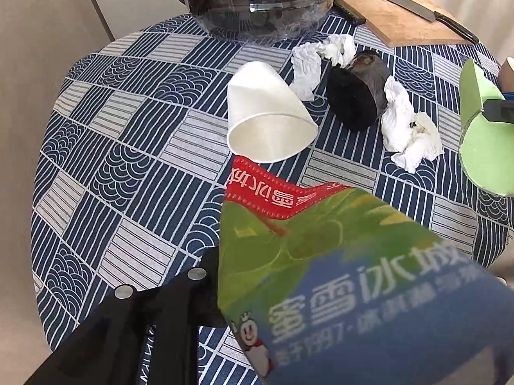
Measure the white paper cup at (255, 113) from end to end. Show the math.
True size ~ 9.5 cm
Opposite edges: (229, 81), (290, 156)
Size in the image = sqrt((290 - 229)**2 + (156 - 81)**2) = 97 px
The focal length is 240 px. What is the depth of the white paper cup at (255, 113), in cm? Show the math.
Depth = focal length * true size / size in the image = 240 * 9.5 / 97 = 23.5 cm
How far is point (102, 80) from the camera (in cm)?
32.7
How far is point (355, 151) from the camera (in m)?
0.242
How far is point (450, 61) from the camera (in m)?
0.314
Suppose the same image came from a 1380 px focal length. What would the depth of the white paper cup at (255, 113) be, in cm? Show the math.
Depth = focal length * true size / size in the image = 1380 * 9.5 / 97 = 135.2 cm
